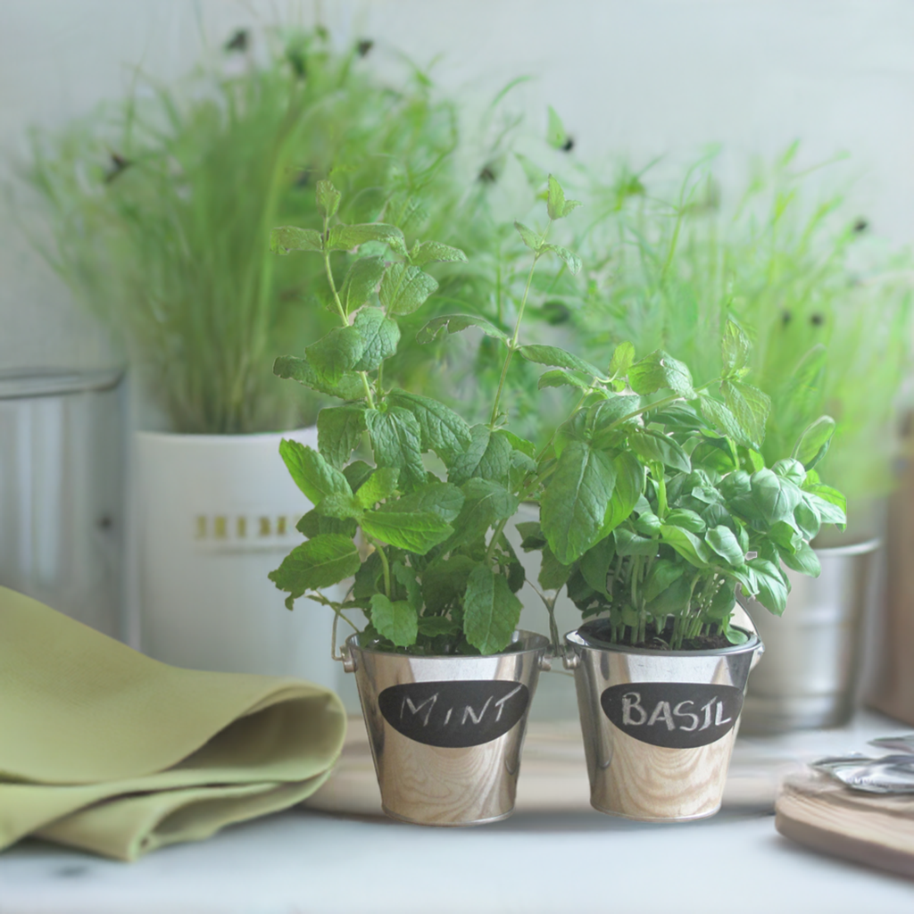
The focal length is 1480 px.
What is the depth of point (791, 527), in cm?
65.0
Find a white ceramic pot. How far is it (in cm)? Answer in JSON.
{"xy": [224, 556], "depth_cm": 81.6}
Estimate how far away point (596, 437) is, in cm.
63.8
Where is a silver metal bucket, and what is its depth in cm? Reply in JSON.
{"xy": [448, 729], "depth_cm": 65.4}
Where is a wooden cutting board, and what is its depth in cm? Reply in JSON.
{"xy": [538, 775], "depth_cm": 74.7}
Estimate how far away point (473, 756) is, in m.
0.661
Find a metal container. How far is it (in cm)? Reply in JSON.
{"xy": [658, 724], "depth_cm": 66.0}
